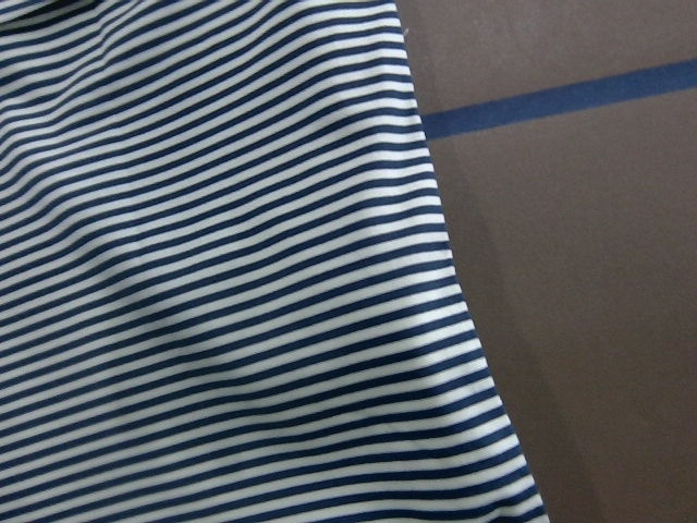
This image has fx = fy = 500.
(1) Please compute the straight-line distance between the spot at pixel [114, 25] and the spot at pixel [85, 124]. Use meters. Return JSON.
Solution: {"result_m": 0.042}
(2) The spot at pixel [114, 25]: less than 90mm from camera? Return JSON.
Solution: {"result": false}
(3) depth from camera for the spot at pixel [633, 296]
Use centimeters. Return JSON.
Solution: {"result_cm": 16.9}
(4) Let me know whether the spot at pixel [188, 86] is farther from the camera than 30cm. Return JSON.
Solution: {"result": false}
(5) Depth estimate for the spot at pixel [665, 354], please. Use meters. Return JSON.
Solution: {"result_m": 0.166}
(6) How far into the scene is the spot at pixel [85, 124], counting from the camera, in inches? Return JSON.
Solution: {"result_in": 8.2}
